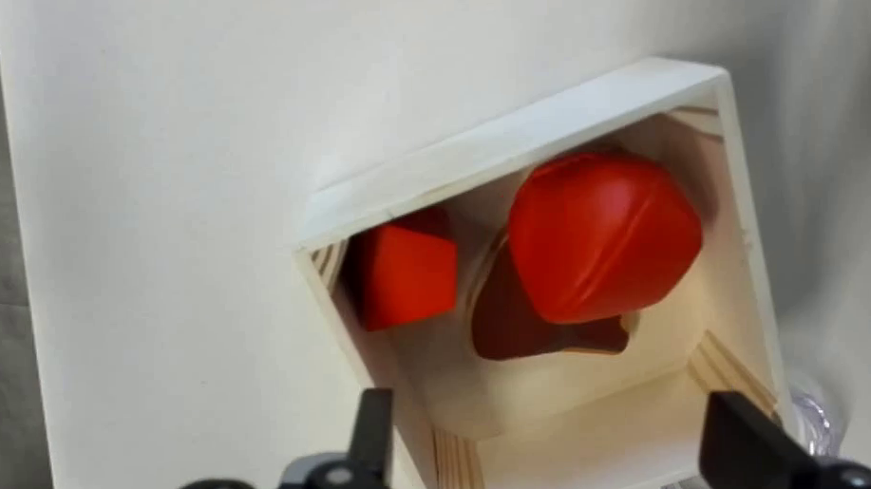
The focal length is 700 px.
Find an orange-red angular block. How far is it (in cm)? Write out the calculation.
Location: (401, 257)
Opposite edges: (351, 285), (456, 254)
Size in the image = √((456 − 351)² + (285 − 254)²) = 109 px
Real size ≈ 3.7 cm
Distance = focal length × real size ÷ size in the image = 700 × 3.7 ÷ 109 = 23.8 cm
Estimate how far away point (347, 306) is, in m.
0.232
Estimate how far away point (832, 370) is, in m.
0.304
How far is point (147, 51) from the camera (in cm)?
23.7
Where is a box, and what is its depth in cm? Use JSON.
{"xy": [537, 433], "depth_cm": 29.9}
